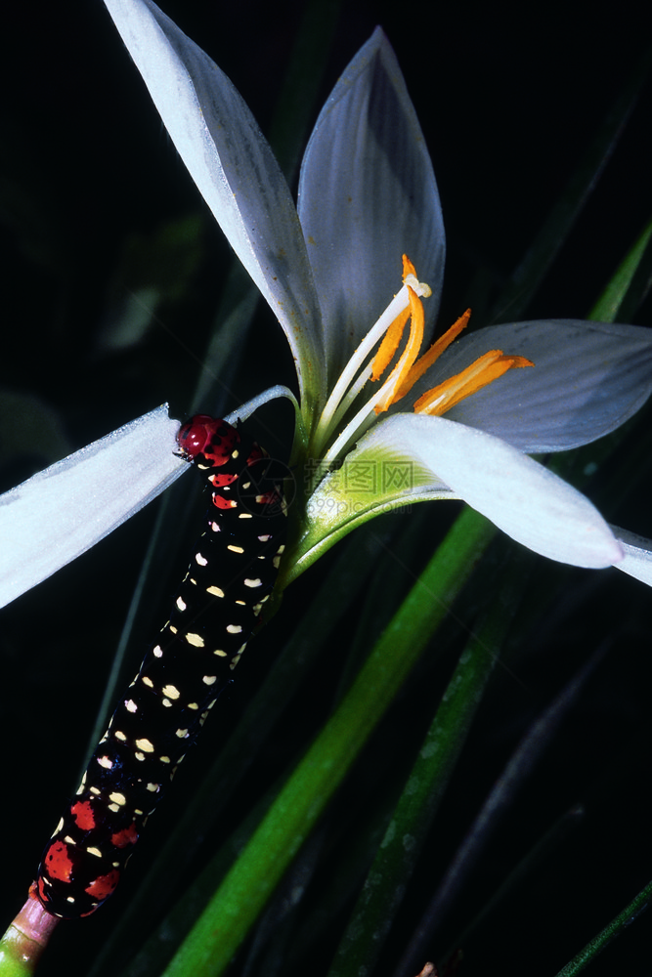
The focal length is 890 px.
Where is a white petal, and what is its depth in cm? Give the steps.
Location: (369, 198)
Endpoints: (337, 374), (378, 28)
Size in the image = √((378 − 337)² + (374 − 28)²) = 348 px
True size ≈ 3.1 cm
Depth = focal length × true size ÷ size in the image = 890 × 3.1 ÷ 348 = 7.9 cm
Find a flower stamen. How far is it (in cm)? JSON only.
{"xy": [467, 382], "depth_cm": 7.2}
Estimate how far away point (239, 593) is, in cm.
6.5
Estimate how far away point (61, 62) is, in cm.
10.4
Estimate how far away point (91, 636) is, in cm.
9.8
